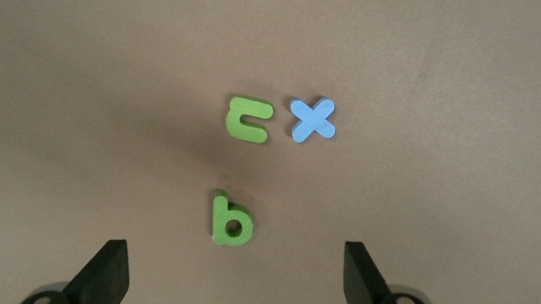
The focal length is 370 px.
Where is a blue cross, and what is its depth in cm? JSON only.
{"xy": [313, 119], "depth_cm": 20.4}
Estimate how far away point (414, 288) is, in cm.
23.9
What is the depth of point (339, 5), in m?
0.196
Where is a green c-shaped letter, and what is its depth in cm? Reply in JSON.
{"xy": [254, 133], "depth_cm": 20.6}
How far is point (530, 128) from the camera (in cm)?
21.3
